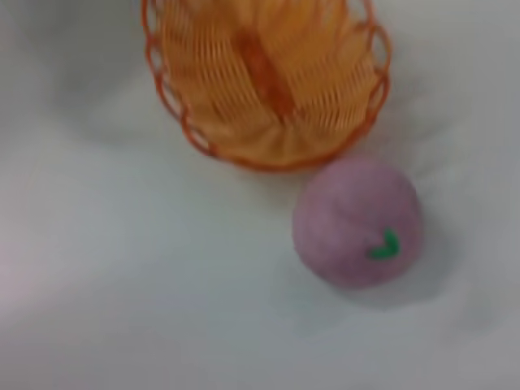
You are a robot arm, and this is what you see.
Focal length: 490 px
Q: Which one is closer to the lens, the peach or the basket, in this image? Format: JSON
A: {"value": "peach"}
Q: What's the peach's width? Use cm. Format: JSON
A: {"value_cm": 6}
